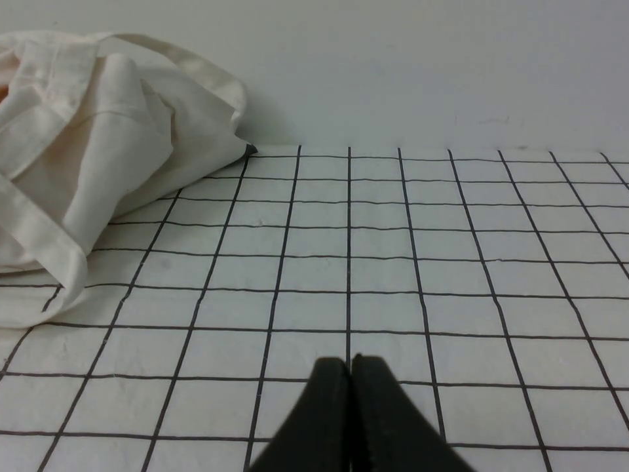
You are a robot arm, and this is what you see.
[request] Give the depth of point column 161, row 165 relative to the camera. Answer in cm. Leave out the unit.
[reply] 49.2
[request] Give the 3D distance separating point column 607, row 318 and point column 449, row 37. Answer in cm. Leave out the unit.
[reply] 28.7
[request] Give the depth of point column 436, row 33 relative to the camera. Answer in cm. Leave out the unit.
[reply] 53.3
